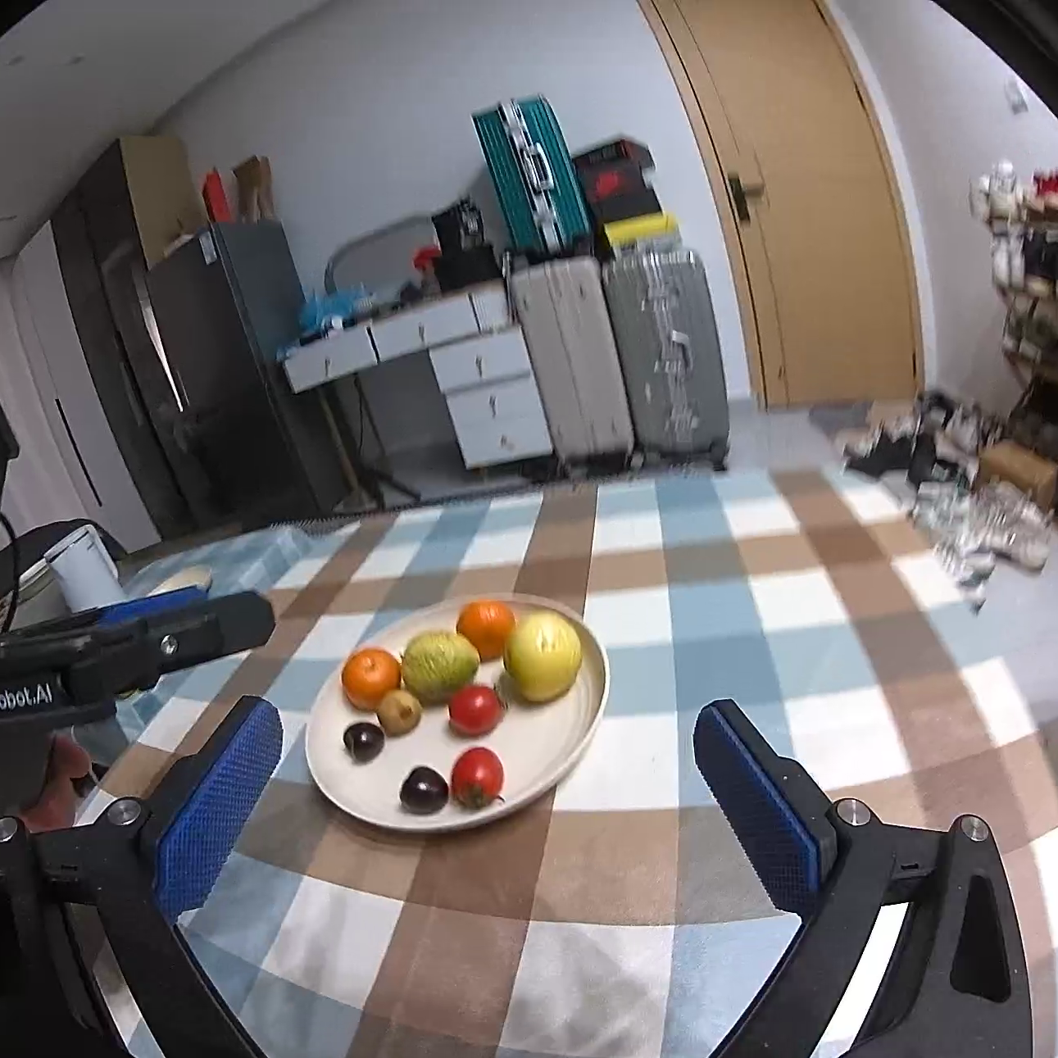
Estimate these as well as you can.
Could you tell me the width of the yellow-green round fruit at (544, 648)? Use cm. About 4.7 centimeters.
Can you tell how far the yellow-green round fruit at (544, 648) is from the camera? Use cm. About 28.8 centimeters.
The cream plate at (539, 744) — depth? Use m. That's 0.277 meters.
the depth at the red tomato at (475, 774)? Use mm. It's about 243 millimeters away.
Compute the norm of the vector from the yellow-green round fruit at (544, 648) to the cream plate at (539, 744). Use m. Somewhere around 0.056 meters.
